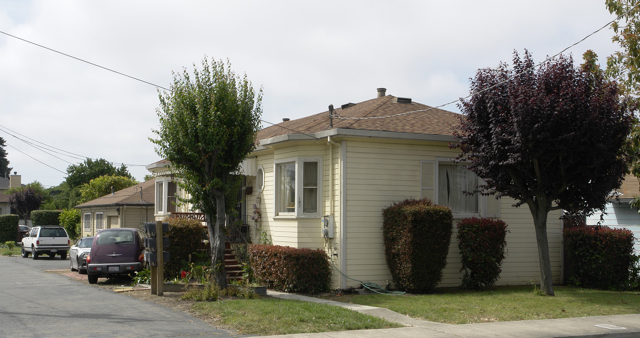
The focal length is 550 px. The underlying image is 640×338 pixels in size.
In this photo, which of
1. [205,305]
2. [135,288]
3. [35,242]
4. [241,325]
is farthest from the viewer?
[35,242]

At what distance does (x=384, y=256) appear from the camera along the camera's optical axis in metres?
14.6

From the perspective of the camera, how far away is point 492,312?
36.3ft

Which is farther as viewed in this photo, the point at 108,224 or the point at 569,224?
the point at 108,224

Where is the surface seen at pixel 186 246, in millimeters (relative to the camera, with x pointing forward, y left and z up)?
(15898, 3828, -2213)

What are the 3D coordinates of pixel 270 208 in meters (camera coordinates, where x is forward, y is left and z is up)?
(16.34, 1.47, -1.17)

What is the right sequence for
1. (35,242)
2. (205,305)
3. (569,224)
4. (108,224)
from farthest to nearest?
(108,224) > (35,242) > (569,224) > (205,305)

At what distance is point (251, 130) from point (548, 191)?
7082 mm

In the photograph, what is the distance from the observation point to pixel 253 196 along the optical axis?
17.4 m

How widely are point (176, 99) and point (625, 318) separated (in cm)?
1058

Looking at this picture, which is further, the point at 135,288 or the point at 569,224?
the point at 569,224

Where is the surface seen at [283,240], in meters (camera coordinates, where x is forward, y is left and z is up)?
(15.38, 1.02, -1.99)

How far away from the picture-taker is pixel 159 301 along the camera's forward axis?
12328 millimetres

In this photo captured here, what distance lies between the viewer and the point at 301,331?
8.99 metres

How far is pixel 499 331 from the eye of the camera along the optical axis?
9.30 m

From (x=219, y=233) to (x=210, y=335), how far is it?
4.56 m

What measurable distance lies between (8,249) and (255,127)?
29.5m

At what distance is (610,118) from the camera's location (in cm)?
1227

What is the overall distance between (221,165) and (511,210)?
28.1 ft

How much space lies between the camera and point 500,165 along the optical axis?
12.9 meters

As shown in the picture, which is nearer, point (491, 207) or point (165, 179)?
point (491, 207)

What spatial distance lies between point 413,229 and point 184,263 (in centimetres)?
656

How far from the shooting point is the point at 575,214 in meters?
13.9
